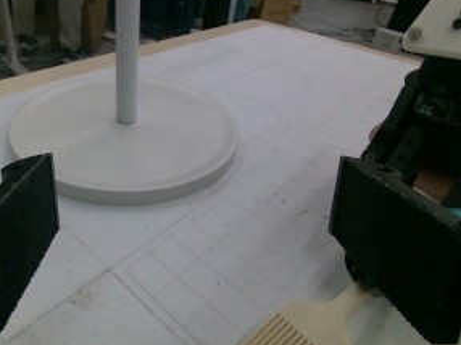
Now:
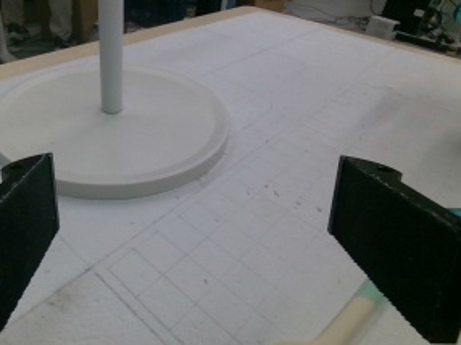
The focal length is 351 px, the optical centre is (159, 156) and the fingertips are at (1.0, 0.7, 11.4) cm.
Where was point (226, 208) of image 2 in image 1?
[236, 215]
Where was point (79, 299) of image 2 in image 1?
[99, 297]
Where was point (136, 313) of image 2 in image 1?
[152, 312]
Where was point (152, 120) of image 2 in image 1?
[164, 130]
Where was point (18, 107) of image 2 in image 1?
[37, 117]
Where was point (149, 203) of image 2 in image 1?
[163, 210]
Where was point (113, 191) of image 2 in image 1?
[129, 197]
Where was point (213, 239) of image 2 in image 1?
[224, 244]
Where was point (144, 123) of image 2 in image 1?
[157, 133]
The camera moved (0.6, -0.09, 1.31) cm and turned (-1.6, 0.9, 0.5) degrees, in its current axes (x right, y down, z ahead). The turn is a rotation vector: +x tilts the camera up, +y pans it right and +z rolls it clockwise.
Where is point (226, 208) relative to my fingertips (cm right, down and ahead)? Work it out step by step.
Match in image 1: (236, 215)
Lens distortion: small
Without the rotation = (236, 215) rotated by (1.6, -0.9, -0.5) degrees = (230, 204)
Disparity in x = 230 - 226 = 4 px, too small to triangulate
Depth by eye ≈ 23.7 cm
Right of the camera = (x - centre x) × depth / focal length = (226 - 159) × 23.7 / 351 = 4.5 cm
Down from the camera = (y - centre y) × depth / focal length = (208 - 156) × 23.7 / 351 = 3.5 cm
Offset = (right, down, depth) - fingertips = (4.5, 3.5, 23.7) - (1.0, 0.7, 11.4) = (3.5, 2.8, 12.3) cm
Is that point where the fingertips would close? no
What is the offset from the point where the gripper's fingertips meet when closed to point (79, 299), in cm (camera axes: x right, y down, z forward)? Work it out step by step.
Match in image 1: (99, 297)
Lens distortion: small
Without the rotation = (99, 297) rotated by (1.6, -0.9, -0.5) degrees = (95, 287)
Disparity in x = 95 - 79 = 16 px
Pixels from centre = 95 - 159 = -64 px
Depth = (focal length × move right - pixels from centre × move ahead) / disparity = (351 × 0.6 - (-64) × 1.31) / 16 = (210.6 - (-83.84)) / 16 = 294.44 / 16 = 18.4 cm
Right of the camera = (x - centre x) × depth / focal length = (79 - 159) × 18.4 / 351 = -4.2 cm
Down from the camera = (y - centre y) × depth / focal length = (299 - 156) × 18.4 / 351 = 7.5 cm
Offset = (right, down, depth) - fingertips = (-4.2, 7.5, 18.4) - (1.0, 0.7, 11.4) = (-5.2, 6.8, 7.0) cm
Is that point where the fingertips would close? no
